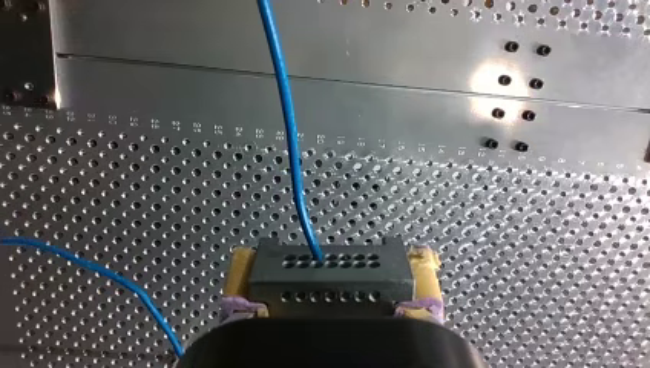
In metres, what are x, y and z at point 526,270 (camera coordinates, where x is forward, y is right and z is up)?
(0.496, 0.214, -0.079)

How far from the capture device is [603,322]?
516mm

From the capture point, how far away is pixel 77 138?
0.447 metres

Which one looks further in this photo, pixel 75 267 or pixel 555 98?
pixel 75 267

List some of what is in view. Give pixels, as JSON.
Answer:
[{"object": "blue cable", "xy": [290, 121]}, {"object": "black connector", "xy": [330, 262]}]

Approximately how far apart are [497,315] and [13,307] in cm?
52.9

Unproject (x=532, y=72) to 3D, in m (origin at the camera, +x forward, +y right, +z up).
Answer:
(0.433, 0.192, 0.116)

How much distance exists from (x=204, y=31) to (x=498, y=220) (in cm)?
34.1

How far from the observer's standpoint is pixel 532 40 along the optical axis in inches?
16.71

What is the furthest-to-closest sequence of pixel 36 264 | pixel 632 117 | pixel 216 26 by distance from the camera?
1. pixel 36 264
2. pixel 632 117
3. pixel 216 26

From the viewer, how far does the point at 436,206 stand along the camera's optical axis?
0.472 meters

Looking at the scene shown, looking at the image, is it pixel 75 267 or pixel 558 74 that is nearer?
pixel 558 74

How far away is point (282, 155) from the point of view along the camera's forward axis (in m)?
0.454

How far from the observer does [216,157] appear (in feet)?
1.500

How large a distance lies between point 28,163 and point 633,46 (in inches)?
23.08

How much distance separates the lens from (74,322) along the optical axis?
508mm

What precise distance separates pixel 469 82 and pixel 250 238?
0.873 feet

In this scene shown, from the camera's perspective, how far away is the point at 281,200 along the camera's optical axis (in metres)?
0.468
